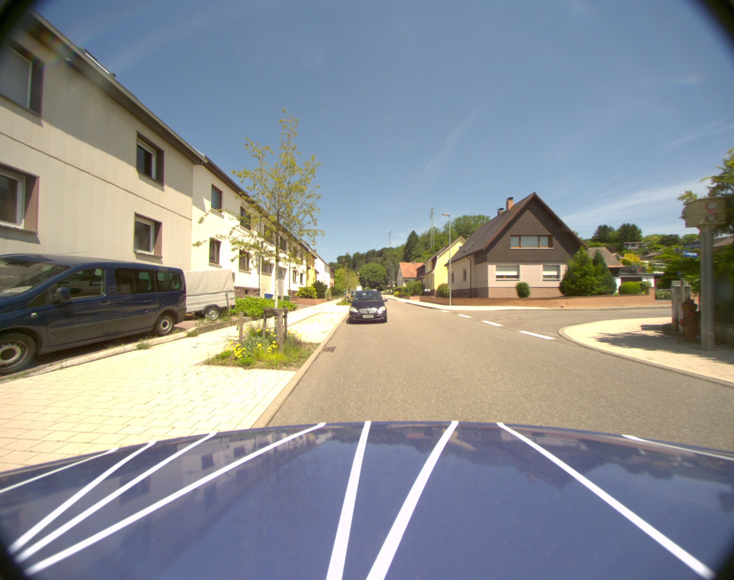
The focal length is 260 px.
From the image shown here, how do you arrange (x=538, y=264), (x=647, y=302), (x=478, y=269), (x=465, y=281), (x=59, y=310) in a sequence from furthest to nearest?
(x=465, y=281) > (x=478, y=269) > (x=538, y=264) > (x=647, y=302) > (x=59, y=310)

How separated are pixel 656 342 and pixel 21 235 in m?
16.3

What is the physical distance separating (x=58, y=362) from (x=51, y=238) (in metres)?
3.67

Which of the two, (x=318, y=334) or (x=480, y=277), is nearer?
(x=318, y=334)

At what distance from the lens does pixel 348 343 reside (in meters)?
8.23

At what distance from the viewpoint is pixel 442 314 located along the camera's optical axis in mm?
17042

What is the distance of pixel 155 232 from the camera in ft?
32.3

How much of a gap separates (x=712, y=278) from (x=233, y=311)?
555 inches

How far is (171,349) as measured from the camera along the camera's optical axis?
666 cm

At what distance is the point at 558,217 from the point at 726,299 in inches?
794

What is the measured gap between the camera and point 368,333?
9.84m

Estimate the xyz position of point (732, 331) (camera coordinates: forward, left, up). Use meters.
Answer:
(5.79, -8.17, -0.86)

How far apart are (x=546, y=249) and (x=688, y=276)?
19.9m

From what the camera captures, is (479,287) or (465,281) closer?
(479,287)

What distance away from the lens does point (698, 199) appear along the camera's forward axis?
5.87 meters

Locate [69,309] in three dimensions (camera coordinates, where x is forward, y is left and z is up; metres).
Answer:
(4.62, 5.36, -0.30)

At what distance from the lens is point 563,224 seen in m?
23.0

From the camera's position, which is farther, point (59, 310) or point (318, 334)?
point (318, 334)

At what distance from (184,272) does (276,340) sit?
8284 millimetres

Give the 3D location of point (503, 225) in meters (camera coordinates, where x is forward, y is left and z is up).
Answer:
(23.79, -12.46, 6.19)

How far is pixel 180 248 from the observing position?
36.0 feet

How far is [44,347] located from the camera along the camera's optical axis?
14.1ft

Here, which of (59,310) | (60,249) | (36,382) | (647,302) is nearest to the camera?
(36,382)
